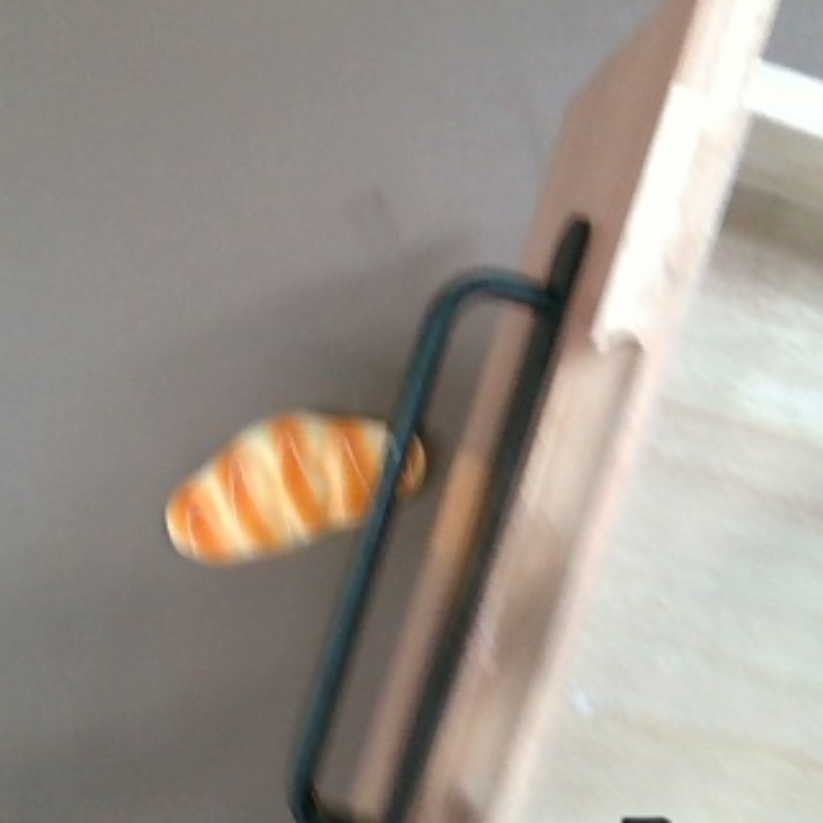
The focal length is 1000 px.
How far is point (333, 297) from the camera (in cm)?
51.4
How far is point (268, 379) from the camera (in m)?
0.518
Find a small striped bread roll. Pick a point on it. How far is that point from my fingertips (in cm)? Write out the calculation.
Where the fingertips would meet: pixel (318, 790), depth ≈ 16.3 cm
Small striped bread roll: pixel (291, 482), depth ≈ 48.6 cm
Forward = object depth - fingertip depth = 48.6 - 16.3 = 32.3 cm
Right of the fingertips ≈ -3.7 cm
Down from the fingertips ≈ -4.7 cm
Total distance = sqrt(forward^2 + right^2 + down^2) = sqrt(32.3^2 + (-3.7)^2 + (-4.7)^2) = 32.8 cm
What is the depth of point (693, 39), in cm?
22.8
